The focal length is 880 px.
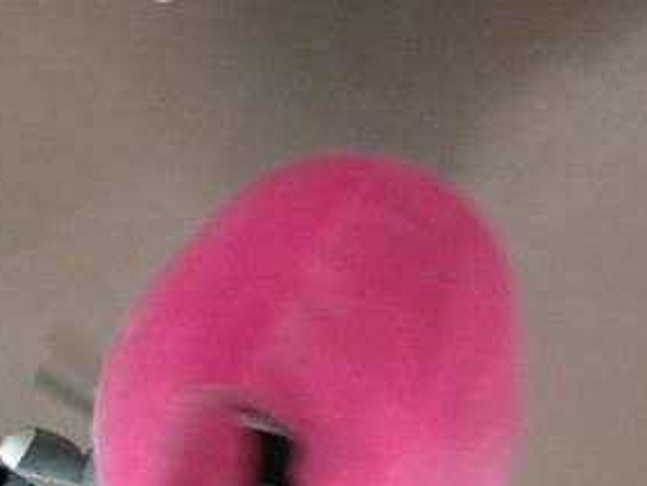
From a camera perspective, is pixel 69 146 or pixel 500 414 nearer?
pixel 500 414

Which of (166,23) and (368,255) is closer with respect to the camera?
(368,255)

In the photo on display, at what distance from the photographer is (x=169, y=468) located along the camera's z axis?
0.218 meters

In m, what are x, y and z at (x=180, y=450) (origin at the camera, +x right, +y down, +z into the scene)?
(-0.036, 0.052, 0.220)

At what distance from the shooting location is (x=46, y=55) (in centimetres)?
67.3

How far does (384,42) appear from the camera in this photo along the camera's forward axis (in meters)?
0.542

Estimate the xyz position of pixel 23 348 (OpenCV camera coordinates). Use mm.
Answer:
(-347, 123, 1026)

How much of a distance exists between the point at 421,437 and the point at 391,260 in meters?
0.059

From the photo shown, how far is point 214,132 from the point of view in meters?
0.654

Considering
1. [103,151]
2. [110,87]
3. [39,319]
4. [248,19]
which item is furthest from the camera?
[39,319]

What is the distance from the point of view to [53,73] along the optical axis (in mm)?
685

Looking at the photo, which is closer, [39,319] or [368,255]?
[368,255]

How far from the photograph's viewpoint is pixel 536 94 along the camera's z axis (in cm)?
51.9

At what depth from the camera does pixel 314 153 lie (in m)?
0.626

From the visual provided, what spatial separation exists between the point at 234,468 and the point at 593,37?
0.356 metres

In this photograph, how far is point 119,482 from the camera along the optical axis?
24.6 cm

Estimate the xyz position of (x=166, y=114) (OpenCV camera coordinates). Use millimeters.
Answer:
(-115, -94, 662)

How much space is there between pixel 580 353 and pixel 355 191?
1.326ft

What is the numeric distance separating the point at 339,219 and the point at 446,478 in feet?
0.293

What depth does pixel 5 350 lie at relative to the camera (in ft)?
3.450

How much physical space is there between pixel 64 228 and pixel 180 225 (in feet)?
0.461

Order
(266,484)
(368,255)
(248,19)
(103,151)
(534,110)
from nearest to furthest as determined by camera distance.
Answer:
(266,484)
(368,255)
(534,110)
(248,19)
(103,151)

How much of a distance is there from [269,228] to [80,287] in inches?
24.83
